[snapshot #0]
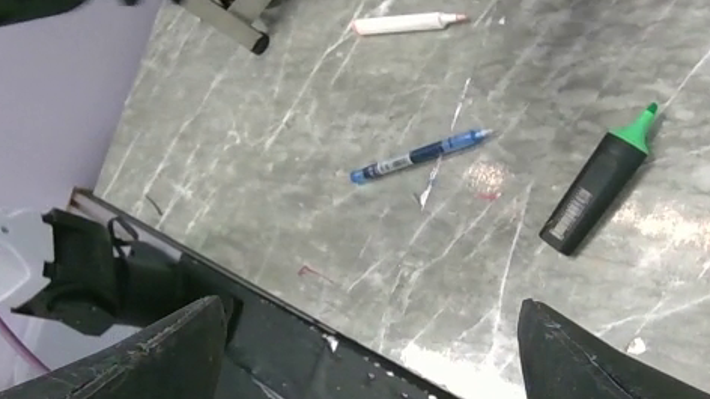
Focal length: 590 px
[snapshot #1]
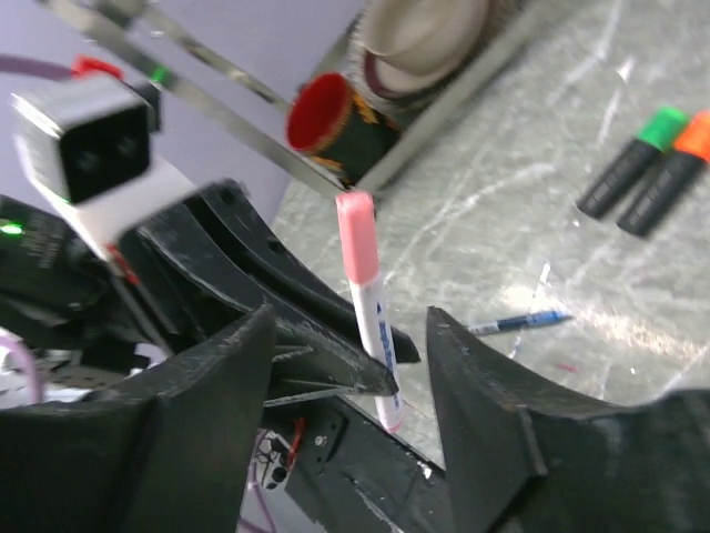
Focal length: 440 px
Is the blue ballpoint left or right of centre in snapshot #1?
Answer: right
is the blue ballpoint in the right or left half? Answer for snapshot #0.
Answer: right
